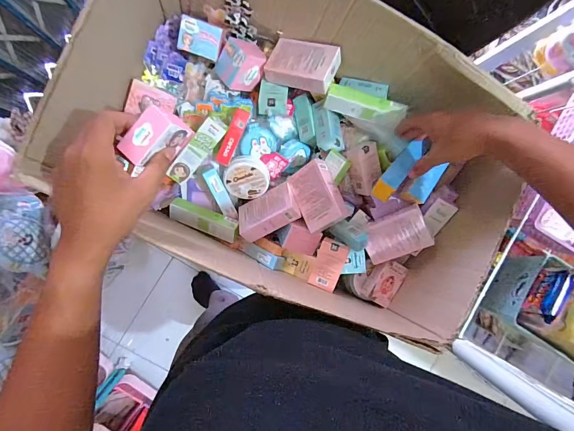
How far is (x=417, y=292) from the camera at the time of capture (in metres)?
0.547

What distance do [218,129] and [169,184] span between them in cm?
14.2

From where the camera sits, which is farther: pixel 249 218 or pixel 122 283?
pixel 122 283

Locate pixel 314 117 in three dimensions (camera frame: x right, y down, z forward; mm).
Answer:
(47, -167, 562)

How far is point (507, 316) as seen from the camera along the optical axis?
1.438 ft

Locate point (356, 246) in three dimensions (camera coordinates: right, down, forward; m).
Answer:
(0.116, 0.052, 0.552)

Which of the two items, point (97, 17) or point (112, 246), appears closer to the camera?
point (112, 246)

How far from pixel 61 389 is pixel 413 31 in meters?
0.562

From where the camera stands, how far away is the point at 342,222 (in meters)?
0.570

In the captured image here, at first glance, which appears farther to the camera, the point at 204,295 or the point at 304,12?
the point at 204,295

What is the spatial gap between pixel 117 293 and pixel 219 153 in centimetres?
95.1

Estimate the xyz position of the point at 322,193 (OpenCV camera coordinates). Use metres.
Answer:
(0.057, -0.036, 0.532)

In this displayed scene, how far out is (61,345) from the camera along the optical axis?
296 millimetres

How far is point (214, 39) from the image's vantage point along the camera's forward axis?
1.635 feet

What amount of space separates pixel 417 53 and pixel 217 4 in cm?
30.7

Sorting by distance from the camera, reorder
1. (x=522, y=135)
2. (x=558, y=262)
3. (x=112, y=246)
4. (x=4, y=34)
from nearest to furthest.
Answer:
(x=112, y=246)
(x=522, y=135)
(x=558, y=262)
(x=4, y=34)

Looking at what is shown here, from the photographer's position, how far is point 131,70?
0.502 m

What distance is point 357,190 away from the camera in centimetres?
58.5

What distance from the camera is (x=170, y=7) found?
51.8 cm

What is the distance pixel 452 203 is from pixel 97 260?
20.76 inches

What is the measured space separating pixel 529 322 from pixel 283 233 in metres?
0.368

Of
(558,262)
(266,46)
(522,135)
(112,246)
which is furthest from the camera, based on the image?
(266,46)

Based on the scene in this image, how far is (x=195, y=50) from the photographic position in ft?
1.642
